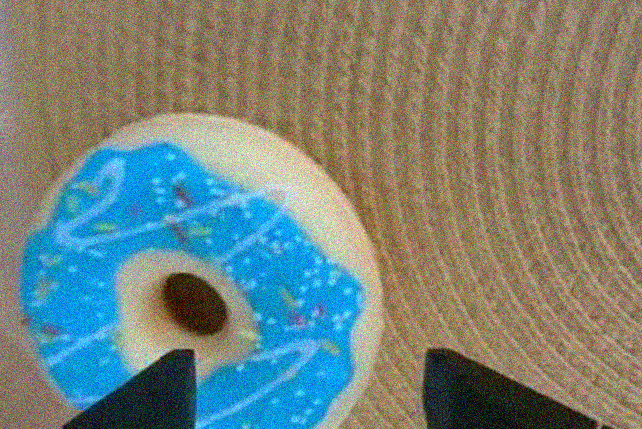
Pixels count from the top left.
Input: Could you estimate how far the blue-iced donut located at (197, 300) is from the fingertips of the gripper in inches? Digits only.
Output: 1.8
